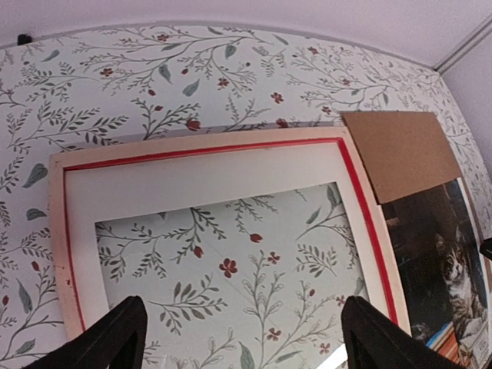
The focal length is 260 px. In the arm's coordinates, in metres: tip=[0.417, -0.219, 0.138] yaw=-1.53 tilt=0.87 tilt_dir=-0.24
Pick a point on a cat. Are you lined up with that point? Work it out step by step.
Cat: pixel (451, 267)
Where the gripper would land if it went straight down: (197, 294)
Error right in the image ≈ 0.389 m
Error up in the image ≈ 0.001 m
Image right, in the arm's axes = (cos(yaw), sin(yaw)) = (cos(-1.53), sin(-1.53)) = (0.041, -0.999)
Image up, in the arm's axes = (-sin(yaw), cos(yaw)) = (0.999, 0.041)
Move = error right × image right + error up × image up = 0.389 × (0.041, -0.999) + 0.001 × (0.999, 0.041) = (0.017, -0.389) m
New position = tip + move = (0.417, -0.219) + (0.017, -0.389) = (0.434, -0.608) m
Distance to move = √(0.017² + (-0.389)²) = 0.389 m
Lined up (within 0.02 m)? 0.389 ≥ 0.02, so no
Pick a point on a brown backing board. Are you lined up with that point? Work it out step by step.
Brown backing board: pixel (407, 157)
Where the gripper would land if it went straight down: (197, 294)
Error right in the image ≈ 0.312 m
Error up in the image ≈ 0.180 m
Image right, in the arm's axes = (cos(yaw), sin(yaw)) = (cos(-1.53), sin(-1.53)) = (0.041, -0.999)
Image up, in the arm's axes = (-sin(yaw), cos(yaw)) = (0.999, 0.041)
Move = error right × image right + error up × image up = 0.312 × (0.041, -0.999) + 0.180 × (0.999, 0.041) = (0.193, -0.304) m
New position = tip + move = (0.417, -0.219) + (0.193, -0.304) = (0.610, -0.523) m
Distance to move = √(0.193² + (-0.304)²) = 0.360 m
Lined up (within 0.02 m)? 0.360 ≥ 0.02, so no
